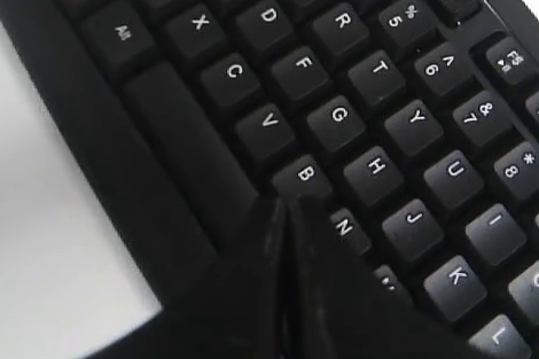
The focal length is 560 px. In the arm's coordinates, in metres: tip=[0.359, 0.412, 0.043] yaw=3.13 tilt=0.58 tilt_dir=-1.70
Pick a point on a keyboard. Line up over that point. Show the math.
Keyboard: at (240, 29)
Going straight down, the gripper lands at: (270, 259)
Offset right in the image ≈ -0.011 m
Offset up in the image ≈ 0.068 m
Image right, in the arm's axes = (cos(yaw), sin(yaw)) = (cos(3.13), sin(3.13)) = (-1.000, 0.012)
Image up, in the arm's axes = (-sin(yaw), cos(yaw)) = (-0.012, -1.000)
Move = offset right × image right + offset up × image up = -0.011 × (-1.000, 0.012) + 0.068 × (-0.012, -1.000) = (0.010, -0.068) m
Target = tip + move = (0.359, 0.412) + (0.010, -0.068) = (0.369, 0.344) m
Length of the move = √(0.010² + (-0.068)²) = 0.069 m
Lined up to begin with (within 0.02 m)? 0.069 ≥ 0.02, so no
